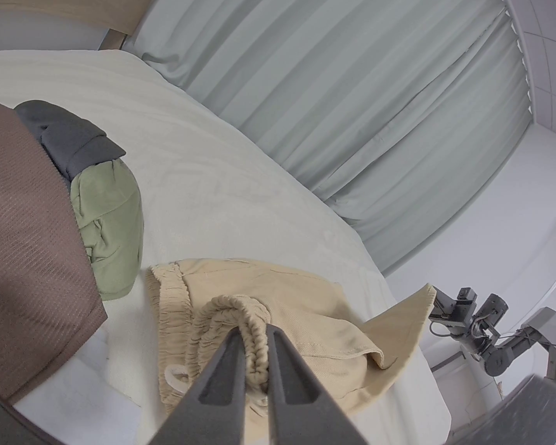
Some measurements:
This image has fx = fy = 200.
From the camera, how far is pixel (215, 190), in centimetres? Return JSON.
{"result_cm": 38.2}
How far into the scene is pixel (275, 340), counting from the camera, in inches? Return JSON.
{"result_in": 2.9}
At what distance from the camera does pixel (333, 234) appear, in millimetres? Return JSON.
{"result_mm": 917}
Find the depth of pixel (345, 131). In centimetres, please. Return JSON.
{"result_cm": 114.9}
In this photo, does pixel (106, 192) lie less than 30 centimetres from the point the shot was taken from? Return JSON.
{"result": true}
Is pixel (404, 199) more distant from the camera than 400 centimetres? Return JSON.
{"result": false}
